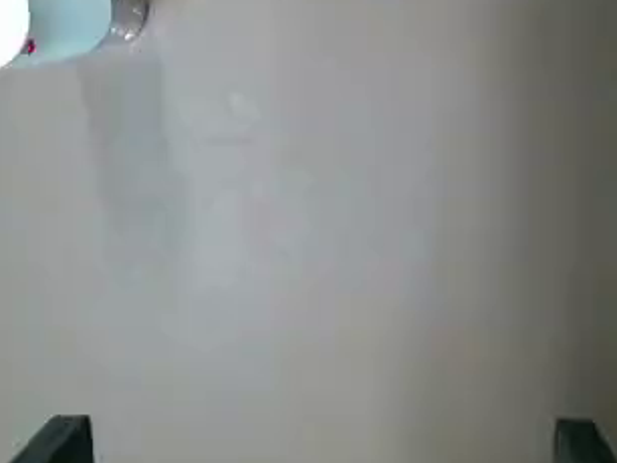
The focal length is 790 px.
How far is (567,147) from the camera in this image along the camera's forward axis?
542mm

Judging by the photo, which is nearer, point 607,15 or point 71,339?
point 607,15

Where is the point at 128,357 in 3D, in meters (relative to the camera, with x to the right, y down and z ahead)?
(-0.138, 0.096, 0.625)

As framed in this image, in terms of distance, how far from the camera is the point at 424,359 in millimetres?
600

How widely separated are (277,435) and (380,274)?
0.514 ft

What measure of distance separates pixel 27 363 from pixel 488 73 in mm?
417

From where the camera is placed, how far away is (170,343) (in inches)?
24.32

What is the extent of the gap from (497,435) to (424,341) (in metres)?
0.098

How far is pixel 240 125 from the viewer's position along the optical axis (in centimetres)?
56.4

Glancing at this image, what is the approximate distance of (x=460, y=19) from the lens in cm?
52.5

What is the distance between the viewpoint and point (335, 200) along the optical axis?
572 millimetres

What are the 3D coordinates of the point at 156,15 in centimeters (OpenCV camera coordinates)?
(-10.6, -15.2, 54.7)

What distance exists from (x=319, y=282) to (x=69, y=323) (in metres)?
0.196

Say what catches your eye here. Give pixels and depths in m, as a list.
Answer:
- oil pot (7, 11): 0.378 m

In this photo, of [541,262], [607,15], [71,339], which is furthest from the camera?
[71,339]

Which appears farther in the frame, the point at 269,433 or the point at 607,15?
the point at 269,433

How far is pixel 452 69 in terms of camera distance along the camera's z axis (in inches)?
21.09

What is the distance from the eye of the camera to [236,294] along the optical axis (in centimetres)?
60.1
